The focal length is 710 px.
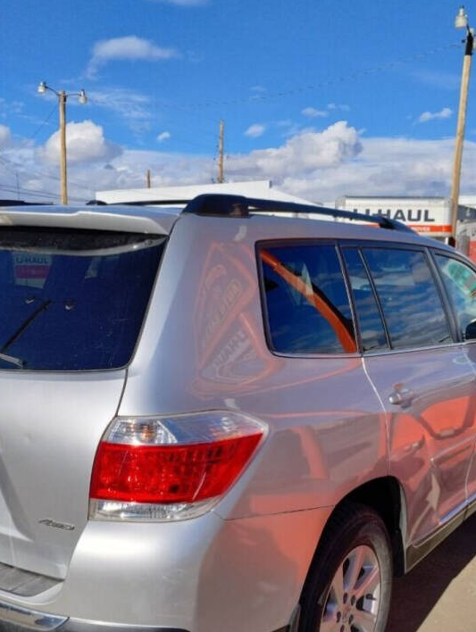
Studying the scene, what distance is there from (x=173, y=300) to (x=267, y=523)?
0.70 meters

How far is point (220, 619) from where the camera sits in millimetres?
1923

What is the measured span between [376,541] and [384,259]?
4.11 feet

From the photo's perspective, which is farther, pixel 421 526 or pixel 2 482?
pixel 421 526

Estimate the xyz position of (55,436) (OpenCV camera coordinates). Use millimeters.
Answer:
(-511, 339, 1956)

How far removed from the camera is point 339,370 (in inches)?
100

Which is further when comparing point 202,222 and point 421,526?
point 421,526

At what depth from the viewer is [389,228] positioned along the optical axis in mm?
3561

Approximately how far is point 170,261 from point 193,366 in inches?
13.3

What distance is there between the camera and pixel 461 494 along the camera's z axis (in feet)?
11.4

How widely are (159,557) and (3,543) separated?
0.55 metres

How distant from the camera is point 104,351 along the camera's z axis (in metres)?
2.04

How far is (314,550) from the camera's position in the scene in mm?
2239

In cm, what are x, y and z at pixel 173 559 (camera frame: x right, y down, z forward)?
(-17, 65, 184)

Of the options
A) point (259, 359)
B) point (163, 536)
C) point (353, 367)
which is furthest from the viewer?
point (353, 367)

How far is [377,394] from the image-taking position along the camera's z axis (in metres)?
2.65

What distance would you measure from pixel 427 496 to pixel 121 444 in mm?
1672

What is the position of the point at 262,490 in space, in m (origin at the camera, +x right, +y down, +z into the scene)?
(0.07, 0.50, 2.01)

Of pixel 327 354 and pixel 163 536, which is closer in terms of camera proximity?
pixel 163 536

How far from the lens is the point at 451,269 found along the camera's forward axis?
384 cm

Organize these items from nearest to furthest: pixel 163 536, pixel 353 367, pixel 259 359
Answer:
pixel 163 536 → pixel 259 359 → pixel 353 367

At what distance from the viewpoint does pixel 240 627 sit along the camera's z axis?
6.51 feet

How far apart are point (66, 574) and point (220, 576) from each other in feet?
1.40
